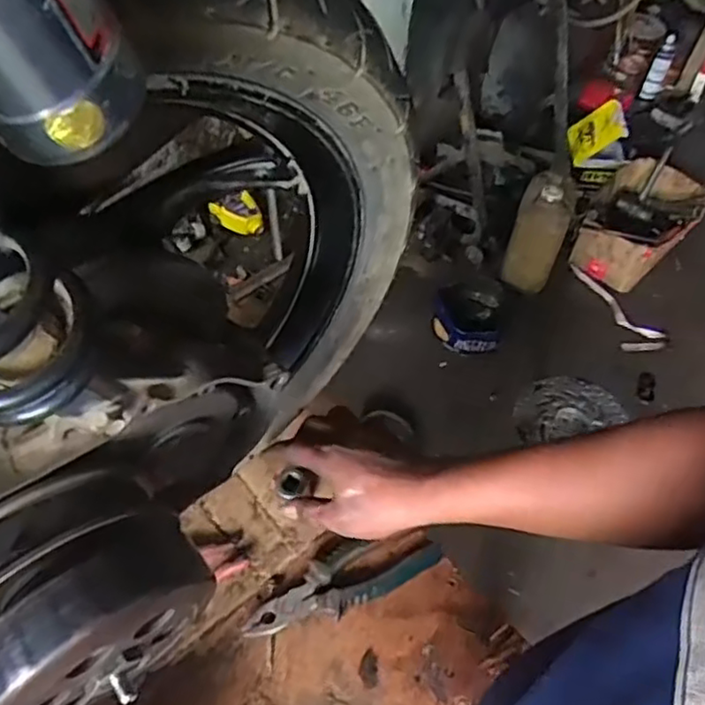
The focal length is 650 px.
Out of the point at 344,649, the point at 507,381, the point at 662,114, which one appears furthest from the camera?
the point at 662,114

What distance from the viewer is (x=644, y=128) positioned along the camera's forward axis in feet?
6.369

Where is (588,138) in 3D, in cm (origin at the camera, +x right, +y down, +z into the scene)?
(64.3, -58.3, 177.6)

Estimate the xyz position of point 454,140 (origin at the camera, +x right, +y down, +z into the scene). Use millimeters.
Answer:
(280, -581, 1793)

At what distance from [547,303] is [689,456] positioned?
1244 millimetres

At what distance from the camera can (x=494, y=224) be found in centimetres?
174.4

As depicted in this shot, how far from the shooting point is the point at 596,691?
28.3cm

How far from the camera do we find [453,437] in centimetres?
153.7

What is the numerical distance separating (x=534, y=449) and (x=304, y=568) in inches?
8.97

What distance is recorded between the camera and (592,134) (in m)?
1.762

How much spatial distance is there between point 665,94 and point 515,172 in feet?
2.490

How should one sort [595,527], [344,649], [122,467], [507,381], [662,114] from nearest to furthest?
[122,467], [595,527], [344,649], [507,381], [662,114]

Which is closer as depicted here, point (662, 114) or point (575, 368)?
point (575, 368)

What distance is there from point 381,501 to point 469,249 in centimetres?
127.7

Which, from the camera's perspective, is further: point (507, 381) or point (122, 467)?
point (507, 381)

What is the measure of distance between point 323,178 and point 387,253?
94mm

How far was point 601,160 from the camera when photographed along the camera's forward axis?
1791 millimetres

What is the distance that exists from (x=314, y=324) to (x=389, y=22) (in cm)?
129.5

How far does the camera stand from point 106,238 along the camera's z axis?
366 mm

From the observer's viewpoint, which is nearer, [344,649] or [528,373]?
[344,649]

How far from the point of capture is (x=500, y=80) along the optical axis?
1760 mm

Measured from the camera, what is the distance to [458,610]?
1.838ft

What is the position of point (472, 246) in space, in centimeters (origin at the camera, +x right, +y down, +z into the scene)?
(30.8, -27.1, 167.9)
